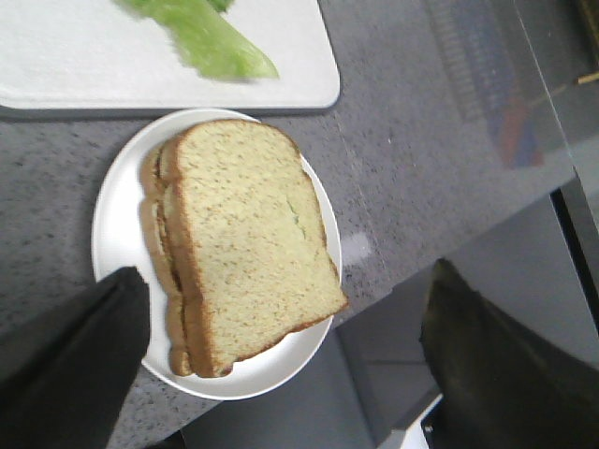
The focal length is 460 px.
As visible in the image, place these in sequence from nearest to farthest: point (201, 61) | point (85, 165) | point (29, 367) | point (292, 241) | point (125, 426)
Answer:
point (29, 367) < point (125, 426) < point (85, 165) < point (292, 241) < point (201, 61)

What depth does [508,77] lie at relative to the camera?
781mm

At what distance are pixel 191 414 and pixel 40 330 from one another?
21.7 cm

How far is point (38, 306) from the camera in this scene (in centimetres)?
22.8

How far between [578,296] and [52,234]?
3.280ft

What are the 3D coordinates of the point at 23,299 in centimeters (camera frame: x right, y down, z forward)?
(-13.4, 4.7, 22.4)

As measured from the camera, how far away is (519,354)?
0.248 feet

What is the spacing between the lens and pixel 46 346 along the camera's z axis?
6.9 cm

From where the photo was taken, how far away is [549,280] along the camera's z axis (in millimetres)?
968

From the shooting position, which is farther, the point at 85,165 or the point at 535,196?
the point at 535,196

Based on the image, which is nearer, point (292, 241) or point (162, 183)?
point (162, 183)

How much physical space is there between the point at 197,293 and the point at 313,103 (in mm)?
215

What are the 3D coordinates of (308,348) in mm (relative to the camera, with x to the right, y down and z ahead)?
(5, 98, 310)

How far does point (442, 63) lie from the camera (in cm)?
61.6

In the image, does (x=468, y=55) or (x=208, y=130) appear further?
(x=468, y=55)

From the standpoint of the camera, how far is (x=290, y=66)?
39.4 cm

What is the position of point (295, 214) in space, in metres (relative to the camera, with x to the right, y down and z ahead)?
(-0.003, 0.007, 0.303)

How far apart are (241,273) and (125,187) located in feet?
0.267

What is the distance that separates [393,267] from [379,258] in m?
0.021

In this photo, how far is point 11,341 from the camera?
0.069 meters

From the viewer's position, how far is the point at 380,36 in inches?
20.64

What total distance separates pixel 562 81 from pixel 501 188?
51.8cm

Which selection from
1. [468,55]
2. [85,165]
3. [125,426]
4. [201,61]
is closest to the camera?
[125,426]
